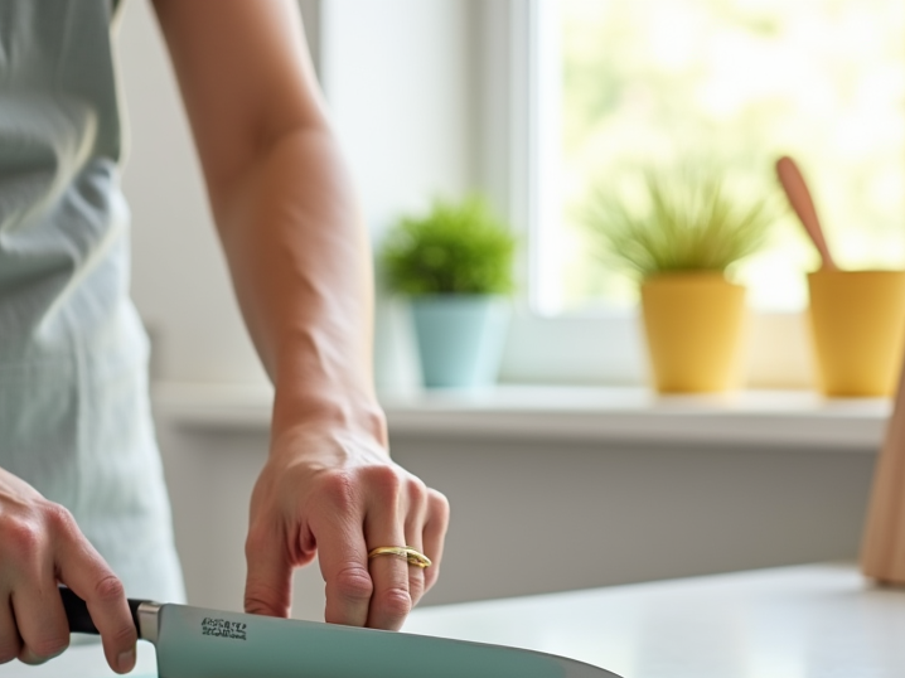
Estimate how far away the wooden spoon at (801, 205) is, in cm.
161.1
